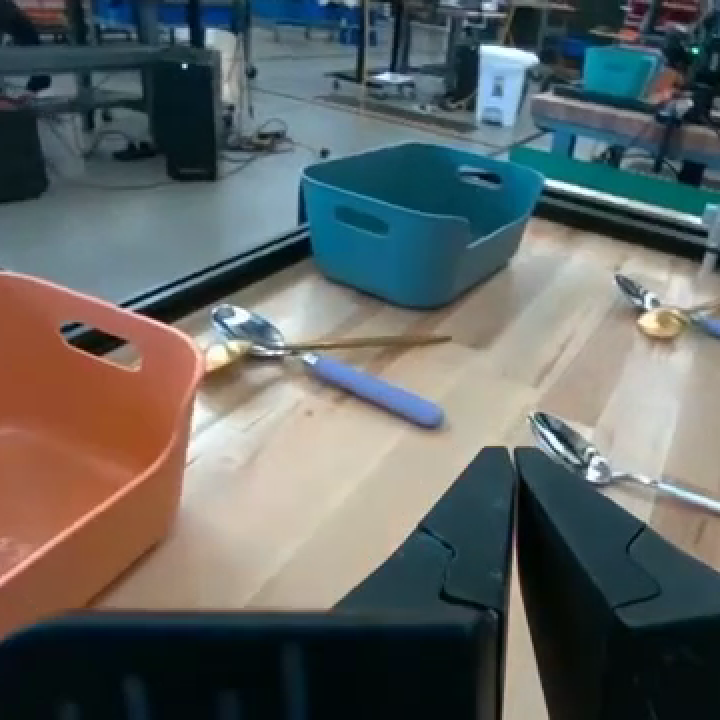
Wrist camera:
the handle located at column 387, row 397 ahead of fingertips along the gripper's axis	25 centimetres
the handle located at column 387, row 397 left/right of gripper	Left
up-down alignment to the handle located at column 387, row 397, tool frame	Down 9 centimetres
